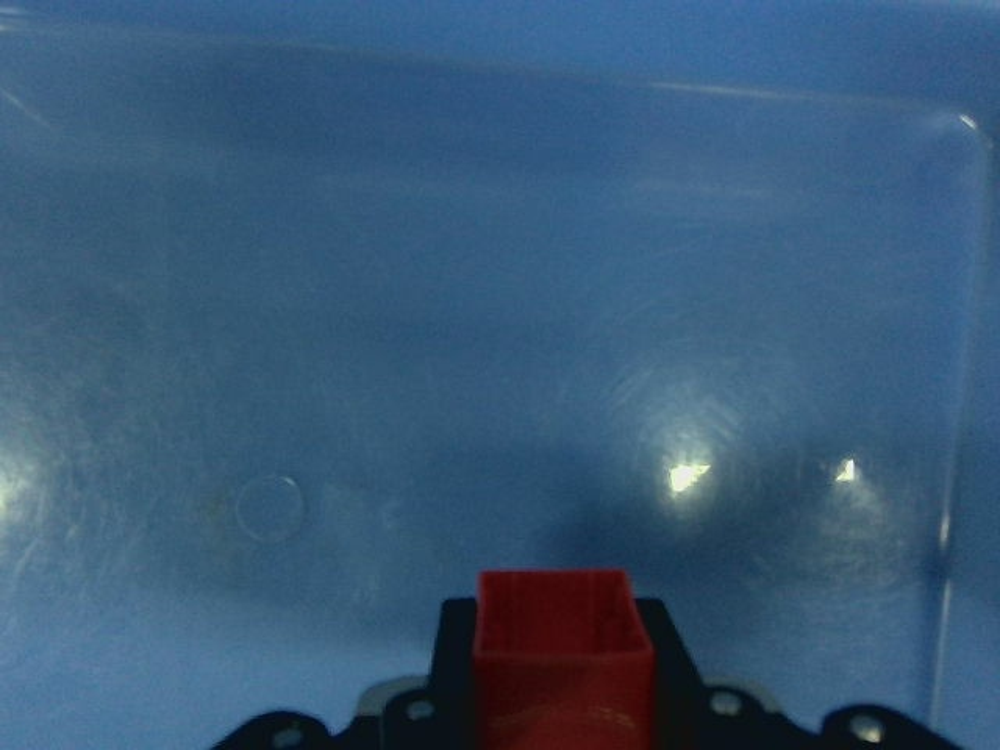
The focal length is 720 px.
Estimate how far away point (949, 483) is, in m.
0.187
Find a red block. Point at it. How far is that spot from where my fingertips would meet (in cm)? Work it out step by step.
Where the fingertips would meet: at (559, 637), depth ≈ 16.0 cm
Red block: at (564, 663), depth ≈ 12.8 cm
Forward = object depth − fingertip depth = 12.8 − 16.0 = -3.2 cm
Right of the fingertips ≈ -0.1 cm
Down from the fingertips ≈ -0.7 cm
Straight-line distance = √(forward² + right² + down²) = √((-3.2)² + (-0.1)² + (-0.7)²) = 3.3 cm
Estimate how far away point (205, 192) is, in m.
0.169
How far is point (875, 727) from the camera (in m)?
0.103
